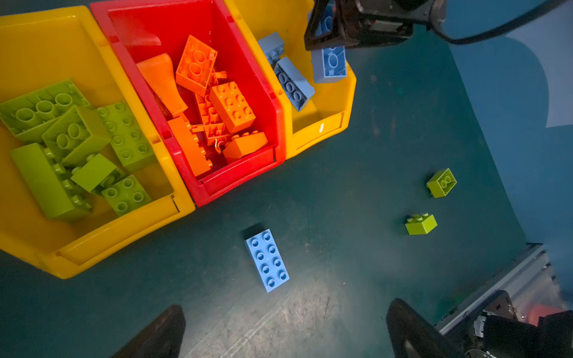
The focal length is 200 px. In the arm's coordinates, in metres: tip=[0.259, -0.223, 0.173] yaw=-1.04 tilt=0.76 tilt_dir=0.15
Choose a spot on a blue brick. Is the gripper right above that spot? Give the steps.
Blue brick: pixel (261, 245)
Where the gripper would land: (236, 268)
Gap right in the image ≈ 0.025 m
Gap up in the image ≈ 0.026 m
Image right, in the arm's axes = (cos(yaw), sin(yaw)) = (cos(-1.04), sin(-1.04)) = (0.506, -0.862)
Image up, in the arm's axes = (-sin(yaw), cos(yaw)) = (0.862, 0.506)
Move = gap right × image right + gap up × image up = 0.025 × (0.506, -0.862) + 0.026 × (0.862, 0.506) = (0.035, -0.008) m
Target = tip + move = (0.259, -0.223) + (0.035, -0.008) = (0.294, -0.231) m
Length of the move = √(0.035² + (-0.008)²) = 0.036 m
Lined up (within 0.02 m)? 0.036 ≥ 0.02, so no
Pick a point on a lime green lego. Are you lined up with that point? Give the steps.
Lime green lego: pixel (130, 144)
Where the gripper would land: (236, 268)
Gap right in the image ≈ -0.118 m
Gap up in the image ≈ 0.121 m
Image right, in the arm's axes = (cos(yaw), sin(yaw)) = (cos(-1.04), sin(-1.04)) = (0.506, -0.862)
Image up, in the arm's axes = (-sin(yaw), cos(yaw)) = (0.862, 0.506)
Move = gap right × image right + gap up × image up = -0.118 × (0.506, -0.862) + 0.121 × (0.862, 0.506) = (0.045, 0.163) m
Target = tip + move = (0.259, -0.223) + (0.045, 0.163) = (0.304, -0.060) m
Length of the move = √(0.045² + 0.163²) = 0.169 m
Lined up (within 0.02 m)? 0.169 ≥ 0.02, so no
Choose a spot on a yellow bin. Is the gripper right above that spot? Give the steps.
Yellow bin: pixel (56, 47)
Where the gripper would land: (236, 268)
Gap right in the image ≈ -0.168 m
Gap up in the image ≈ 0.182 m
Image right, in the arm's axes = (cos(yaw), sin(yaw)) = (cos(-1.04), sin(-1.04)) = (0.506, -0.862)
Image up, in the arm's axes = (-sin(yaw), cos(yaw)) = (0.862, 0.506)
Move = gap right × image right + gap up × image up = -0.168 × (0.506, -0.862) + 0.182 × (0.862, 0.506) = (0.072, 0.237) m
Target = tip + move = (0.259, -0.223) + (0.072, 0.237) = (0.331, 0.014) m
Length of the move = √(0.072² + 0.237²) = 0.248 m
Lined up (within 0.02 m)? 0.248 ≥ 0.02, so no
